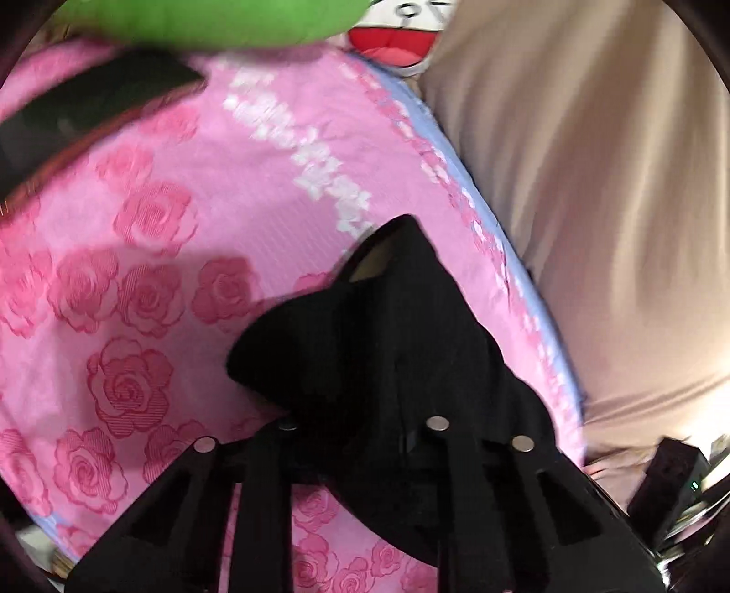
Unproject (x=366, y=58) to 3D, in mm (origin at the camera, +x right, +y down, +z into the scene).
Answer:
(5, -431, 368)

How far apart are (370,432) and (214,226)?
0.104 m

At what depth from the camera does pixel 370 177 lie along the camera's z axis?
0.218 m

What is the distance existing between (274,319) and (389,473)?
69mm

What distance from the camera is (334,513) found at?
0.322 ft

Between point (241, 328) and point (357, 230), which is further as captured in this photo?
point (357, 230)

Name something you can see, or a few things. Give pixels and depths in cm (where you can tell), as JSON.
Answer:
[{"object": "bed", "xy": [191, 192], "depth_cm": 10.4}, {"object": "beige drape", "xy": [593, 182]}]

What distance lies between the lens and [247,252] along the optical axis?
117 millimetres

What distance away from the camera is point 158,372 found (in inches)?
2.96

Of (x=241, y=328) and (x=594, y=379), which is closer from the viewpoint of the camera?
(x=241, y=328)

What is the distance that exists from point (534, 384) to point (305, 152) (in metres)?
0.438

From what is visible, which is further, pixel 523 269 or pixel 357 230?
pixel 523 269

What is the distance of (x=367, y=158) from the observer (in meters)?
0.229

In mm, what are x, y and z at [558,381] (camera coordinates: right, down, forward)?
(438, 185, 500)

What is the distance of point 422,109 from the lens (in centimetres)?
45.0

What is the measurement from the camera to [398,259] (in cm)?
14.7

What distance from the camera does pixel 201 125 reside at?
0.378 ft

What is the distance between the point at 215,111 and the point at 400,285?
15.2cm
